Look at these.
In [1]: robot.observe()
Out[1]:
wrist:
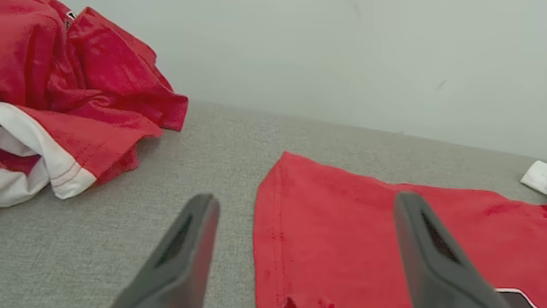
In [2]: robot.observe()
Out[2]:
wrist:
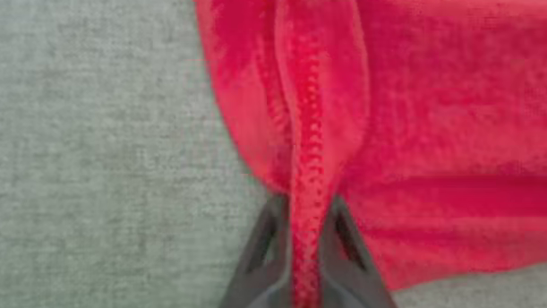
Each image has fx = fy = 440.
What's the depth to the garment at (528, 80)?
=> 10.7 cm
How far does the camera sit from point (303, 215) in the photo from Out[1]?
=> 28.7 cm
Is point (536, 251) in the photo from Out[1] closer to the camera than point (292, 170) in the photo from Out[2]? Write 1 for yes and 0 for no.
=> 0
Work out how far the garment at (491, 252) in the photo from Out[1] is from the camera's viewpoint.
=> 29.4 cm
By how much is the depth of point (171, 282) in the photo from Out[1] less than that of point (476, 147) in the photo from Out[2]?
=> 2.6 cm
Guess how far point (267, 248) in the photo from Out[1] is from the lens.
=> 26.1 cm
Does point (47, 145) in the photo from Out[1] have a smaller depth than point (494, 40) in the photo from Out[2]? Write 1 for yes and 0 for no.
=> 0
